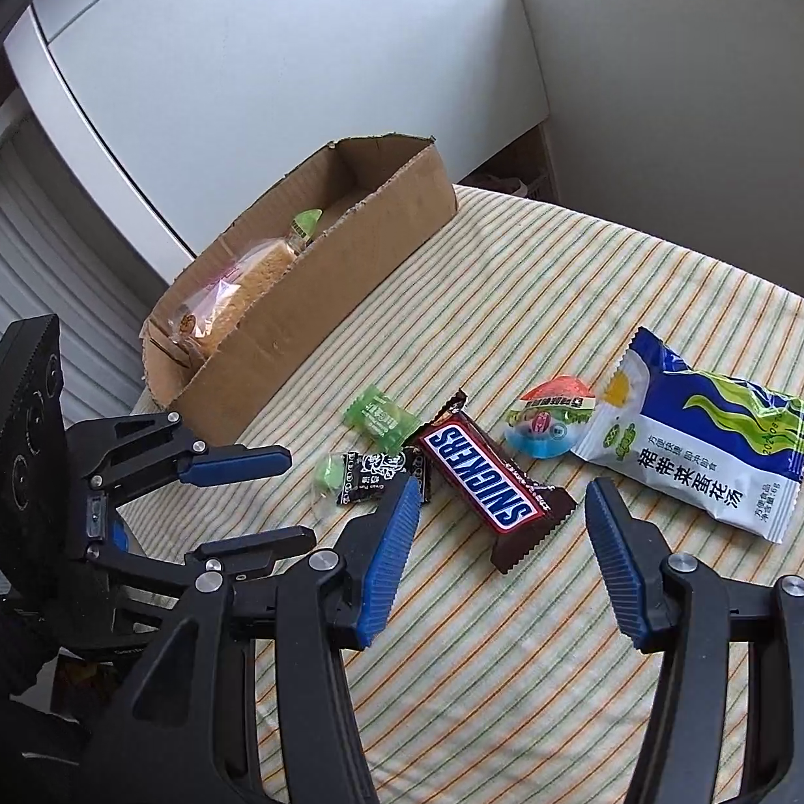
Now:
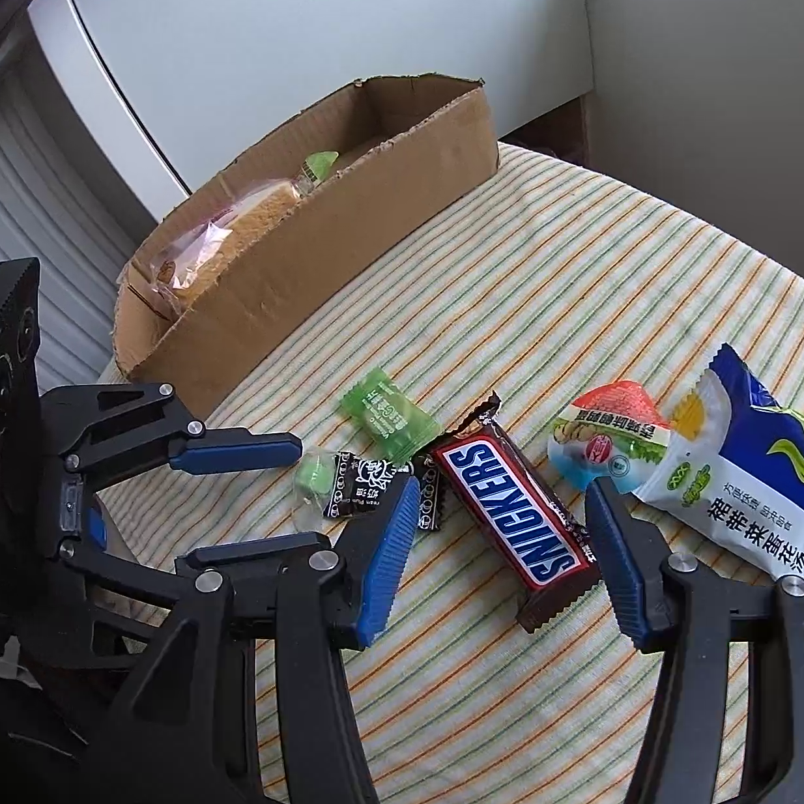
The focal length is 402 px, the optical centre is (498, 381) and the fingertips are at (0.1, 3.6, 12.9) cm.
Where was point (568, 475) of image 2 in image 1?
[523, 448]
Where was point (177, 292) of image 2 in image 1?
[199, 340]
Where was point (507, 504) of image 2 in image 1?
[474, 469]
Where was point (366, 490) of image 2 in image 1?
[369, 477]
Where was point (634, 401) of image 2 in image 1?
[568, 386]
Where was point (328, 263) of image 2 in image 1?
[324, 306]
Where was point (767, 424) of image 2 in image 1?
[681, 384]
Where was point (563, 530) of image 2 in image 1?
[518, 484]
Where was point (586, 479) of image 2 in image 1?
[535, 447]
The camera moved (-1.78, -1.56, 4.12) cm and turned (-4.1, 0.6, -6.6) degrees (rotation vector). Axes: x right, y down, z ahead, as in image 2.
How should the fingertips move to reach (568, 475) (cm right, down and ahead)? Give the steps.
Match in image 1: (523, 448)
Lens distortion: small
With the camera's turn undone = (523, 448) rotated by (4.1, -0.6, 6.6) degrees = (512, 421)
Parallax in x = 512 - 568 = -56 px
Pixels from centre = 512 - 498 = 14 px
Depth = (focal length * move right - pixels from centre * move ahead) / parallax = (402 * (-1.78) - 14 * 4.12) / (-56) = (-715.56 - 57.68) / (-56) = -773.24 / (-56) = 13.8 cm
Right of the camera = (x - centre x) * depth / focal length = (568 - 498) * 13.8 / 402 = 2.4 cm
Down from the camera = (y - centre y) * depth / focal length = (475 - 381) * 13.8 / 402 = 3.2 cm
From the fingertips = (right, down, depth) - fingertips = (2.4, 3.2, 13.8) - (0.1, 3.6, 12.9) = (2.3, -0.4, 0.9) cm
Between the fingers? maybe
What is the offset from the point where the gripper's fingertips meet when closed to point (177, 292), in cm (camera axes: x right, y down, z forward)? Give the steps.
Match in image 1: (199, 340)
Lens distortion: too large to triangulate
Depth by eye ~ 17.0 cm
Right of the camera ~ -18.3 cm
Down from the camera ~ -5.1 cm
From the fingertips = (right, down, depth) - fingertips = (-18.3, -5.1, 17.0) - (0.1, 3.6, 12.9) = (-18.4, -8.7, 4.1) cm
Between the fingers? no
